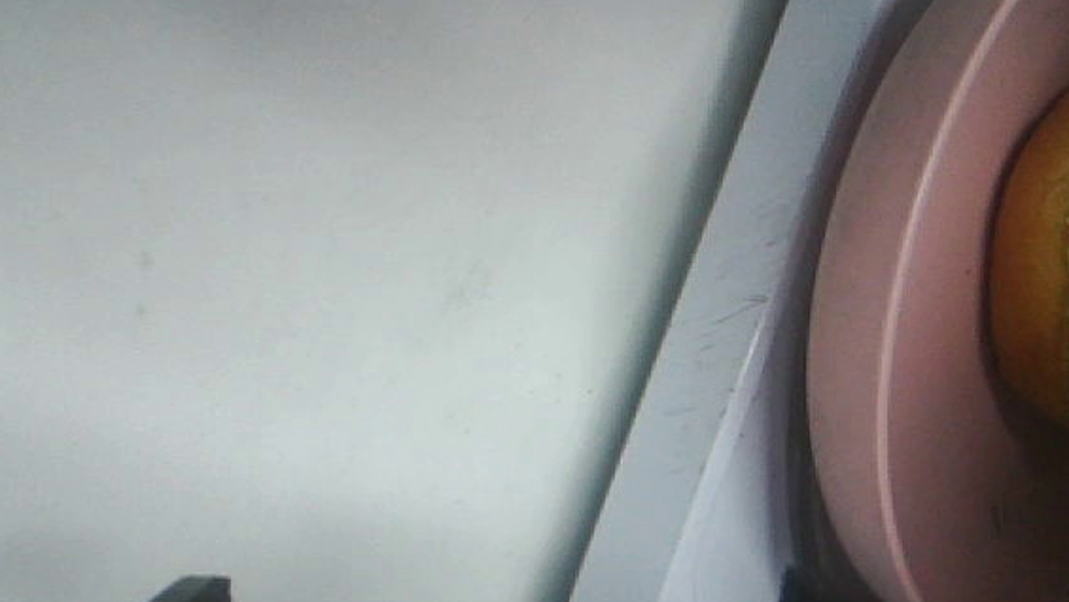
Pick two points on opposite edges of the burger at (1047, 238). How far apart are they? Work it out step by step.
Real span ~ 8.8 cm
Edge pixels: (1047, 112), (1047, 415)
Span in the image = 415 - 112 = 303 px
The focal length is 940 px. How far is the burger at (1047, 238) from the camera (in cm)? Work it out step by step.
Distance from the camera = focal length * real span / span in the image = 940 * 8.8 / 303 = 27.3 cm
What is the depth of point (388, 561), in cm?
24.0
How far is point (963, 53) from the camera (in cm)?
21.4
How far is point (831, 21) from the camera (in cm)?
25.2
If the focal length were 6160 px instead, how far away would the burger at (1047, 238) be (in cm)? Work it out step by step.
Distance from the camera = focal length * real span / span in the image = 6160 * 8.8 / 303 = 178.9 cm
